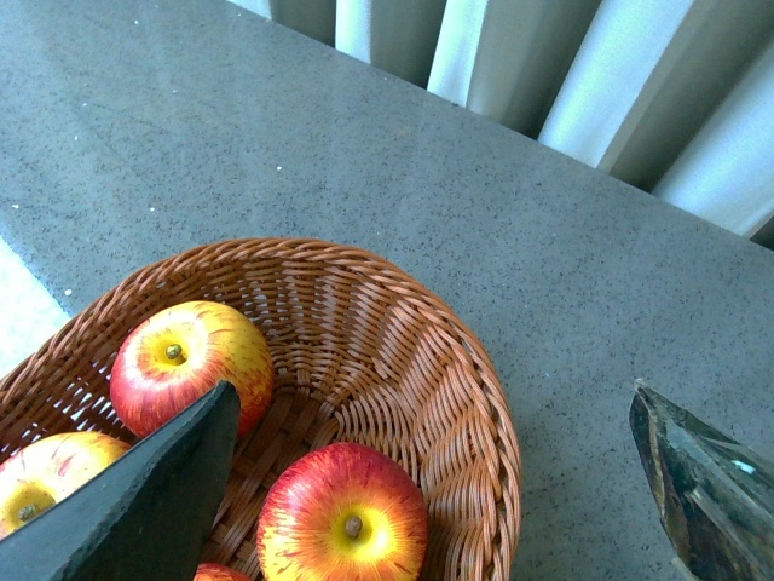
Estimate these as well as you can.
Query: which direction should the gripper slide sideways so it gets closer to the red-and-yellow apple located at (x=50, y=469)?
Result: Left.
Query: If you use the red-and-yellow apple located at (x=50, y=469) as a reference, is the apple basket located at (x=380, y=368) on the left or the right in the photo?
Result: Right.
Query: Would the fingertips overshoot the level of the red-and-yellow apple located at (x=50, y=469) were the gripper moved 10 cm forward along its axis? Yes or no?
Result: Yes.
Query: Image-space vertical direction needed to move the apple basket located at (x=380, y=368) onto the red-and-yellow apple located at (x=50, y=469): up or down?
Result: Down.
